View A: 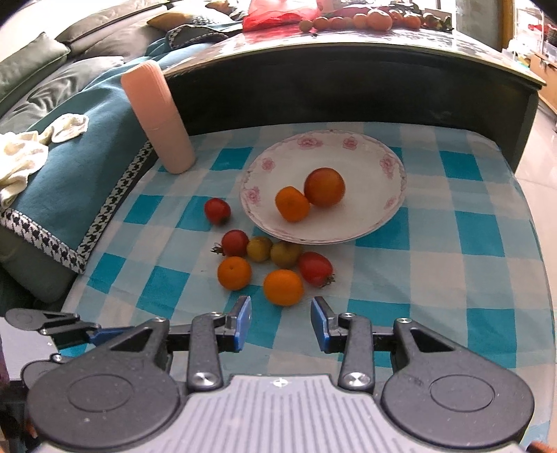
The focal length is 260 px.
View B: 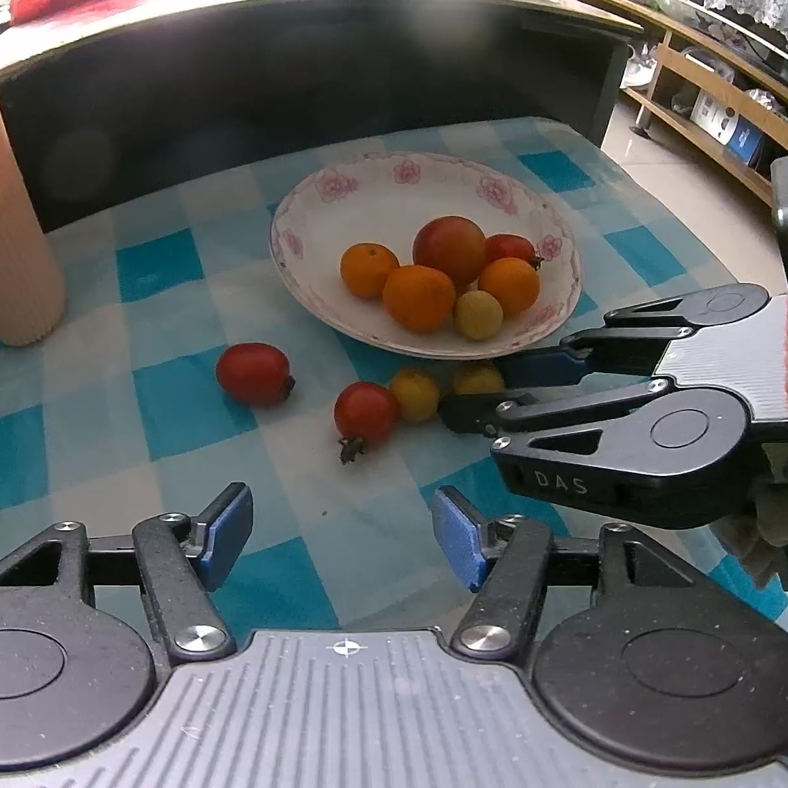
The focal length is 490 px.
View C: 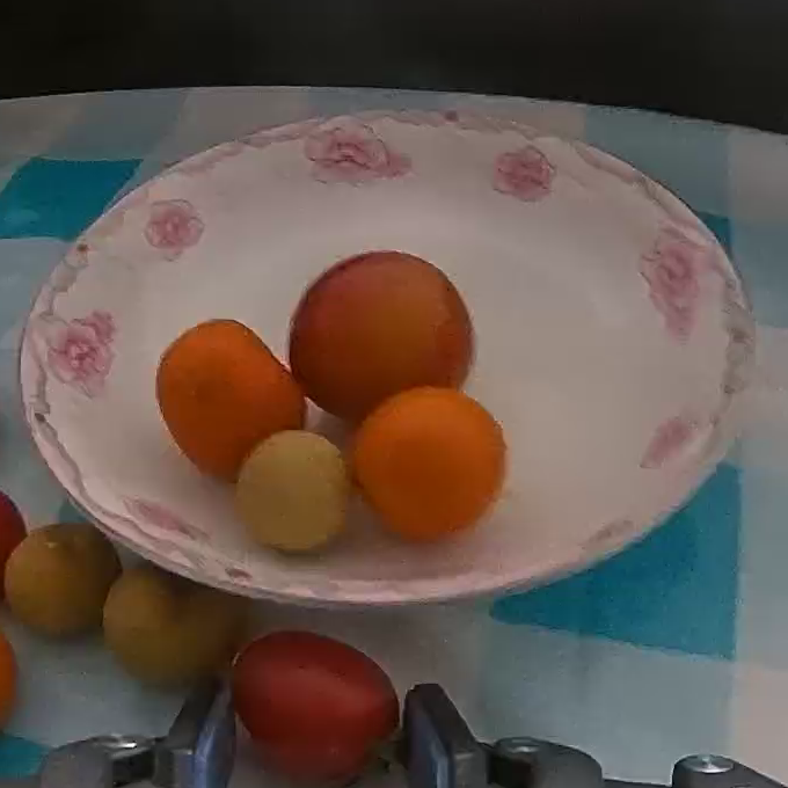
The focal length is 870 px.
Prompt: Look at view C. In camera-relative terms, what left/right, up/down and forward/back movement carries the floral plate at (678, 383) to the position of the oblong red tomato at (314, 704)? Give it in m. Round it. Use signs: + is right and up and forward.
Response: (-0.09, -0.06, -0.06)

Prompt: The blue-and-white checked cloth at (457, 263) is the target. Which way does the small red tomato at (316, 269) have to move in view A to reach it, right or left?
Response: right

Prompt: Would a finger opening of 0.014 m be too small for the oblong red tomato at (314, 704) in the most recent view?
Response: yes

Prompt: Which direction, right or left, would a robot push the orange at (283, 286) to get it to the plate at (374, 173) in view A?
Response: right

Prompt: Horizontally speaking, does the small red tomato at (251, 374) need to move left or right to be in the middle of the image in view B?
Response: right

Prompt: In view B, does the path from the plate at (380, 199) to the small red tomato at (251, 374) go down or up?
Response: down

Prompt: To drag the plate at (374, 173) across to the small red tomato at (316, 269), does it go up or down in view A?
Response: down

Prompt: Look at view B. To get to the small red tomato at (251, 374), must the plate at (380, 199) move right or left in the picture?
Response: left

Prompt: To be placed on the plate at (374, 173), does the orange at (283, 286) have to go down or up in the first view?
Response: up

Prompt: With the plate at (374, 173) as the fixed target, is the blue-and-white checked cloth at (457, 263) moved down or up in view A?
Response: up

